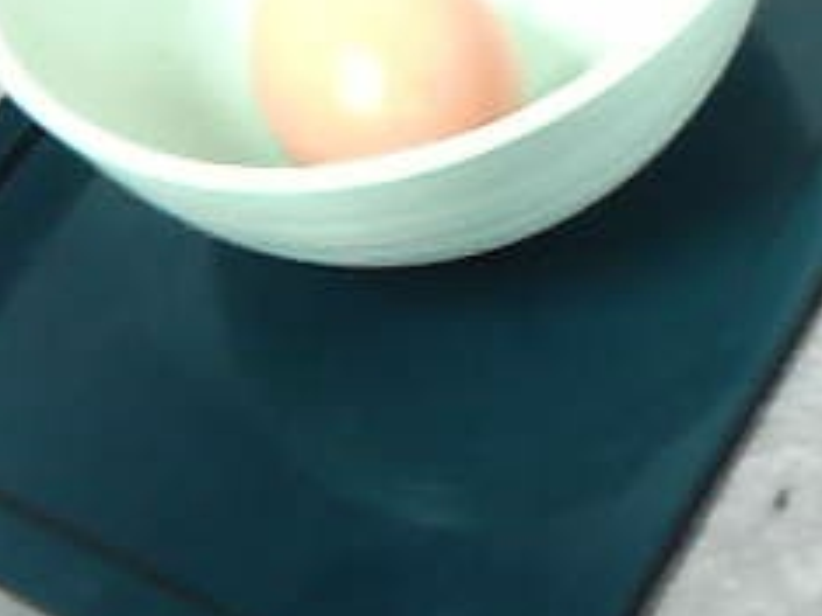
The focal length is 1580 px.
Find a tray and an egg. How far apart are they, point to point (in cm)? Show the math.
Tray: pixel (376, 505), depth ~ 25.9 cm
Egg: pixel (376, 47), depth ~ 26.5 cm
Difference in the image plane ~ 7.6 cm
Depth difference = 26.5 - 25.9 = 0.6 cm
Straight-line distance = sqrt(difference in the image plane**2 + depth difference**2) = sqrt(7.6**2 + 0.6**2) = 7.6 cm
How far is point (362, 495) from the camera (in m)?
0.261
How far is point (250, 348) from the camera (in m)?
0.278
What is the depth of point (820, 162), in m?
0.275
